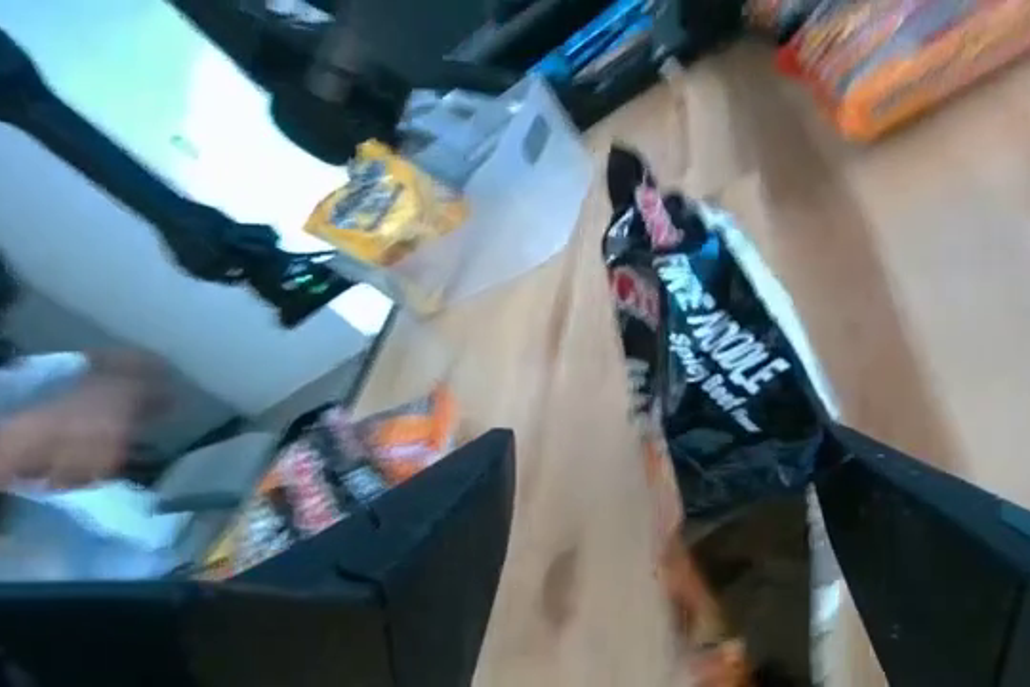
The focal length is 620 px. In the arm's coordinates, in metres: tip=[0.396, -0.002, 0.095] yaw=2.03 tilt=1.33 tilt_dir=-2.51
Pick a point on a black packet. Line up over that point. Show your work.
Black packet: pixel (754, 432)
Where the gripper would land: (874, 675)
Offset right in the picture ≈ 0.016 m (as if seen from straight overhead; perspective puts the point's pixel left of the landing spot)
Offset up in the picture ≈ -0.004 m
Picture right, in the arm's axes = (cos(yaw), sin(yaw)) = (cos(2.03), sin(2.03)) = (-0.443, 0.896)
Picture up, in the arm's axes = (-sin(yaw), cos(yaw)) = (-0.896, -0.443)
Move = offset right × picture right + offset up × picture up = 0.016 × (-0.443, 0.896) + (-0.004) × (-0.896, -0.443) = (-0.004, 0.016) m
New position = tip + move = (0.396, -0.002) + (-0.004, 0.016) = (0.392, 0.014) m
Distance to move = √((-0.004)² + 0.016²) = 0.016 m
Lined up before moving (within 0.02 m)? 0.016 < 0.02, so yes
